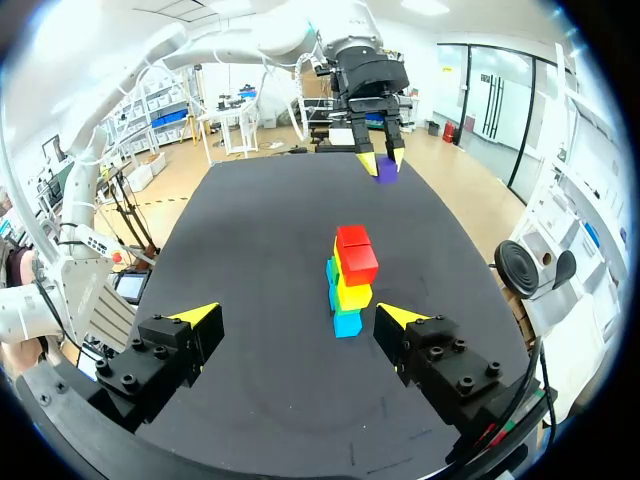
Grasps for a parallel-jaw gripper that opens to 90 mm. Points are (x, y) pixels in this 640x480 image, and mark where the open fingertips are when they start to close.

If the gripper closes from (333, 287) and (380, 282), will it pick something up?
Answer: Yes

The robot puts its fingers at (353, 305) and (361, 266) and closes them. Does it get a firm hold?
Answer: No

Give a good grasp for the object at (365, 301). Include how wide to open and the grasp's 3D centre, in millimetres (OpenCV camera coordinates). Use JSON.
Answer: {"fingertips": [[319, 279], [385, 261]], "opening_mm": 83, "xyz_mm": [53, 42, 230]}

